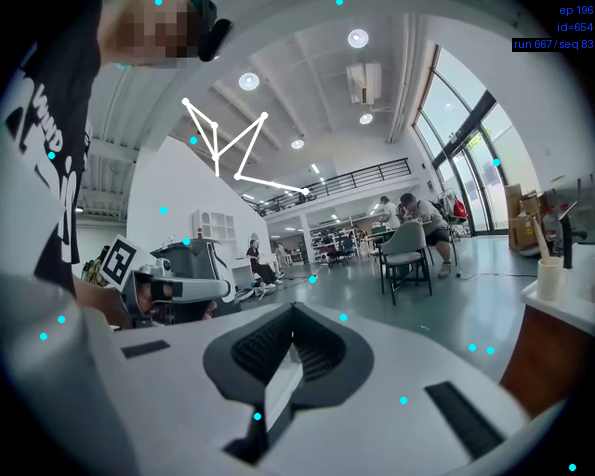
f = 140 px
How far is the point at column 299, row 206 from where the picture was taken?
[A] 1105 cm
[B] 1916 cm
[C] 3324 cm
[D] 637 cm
[D]
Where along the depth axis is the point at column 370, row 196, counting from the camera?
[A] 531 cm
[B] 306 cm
[A]
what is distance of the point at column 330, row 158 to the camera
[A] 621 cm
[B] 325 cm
[A]
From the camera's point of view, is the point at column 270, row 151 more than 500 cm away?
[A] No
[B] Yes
[B]
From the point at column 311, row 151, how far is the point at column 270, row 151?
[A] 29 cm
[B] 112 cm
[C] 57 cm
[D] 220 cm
[D]
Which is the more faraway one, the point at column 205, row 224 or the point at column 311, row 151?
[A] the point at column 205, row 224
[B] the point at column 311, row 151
[B]
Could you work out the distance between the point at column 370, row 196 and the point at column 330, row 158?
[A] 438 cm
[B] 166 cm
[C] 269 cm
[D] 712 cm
[C]
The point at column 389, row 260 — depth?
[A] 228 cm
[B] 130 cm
[B]
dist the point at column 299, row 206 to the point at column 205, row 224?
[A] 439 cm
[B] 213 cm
[A]
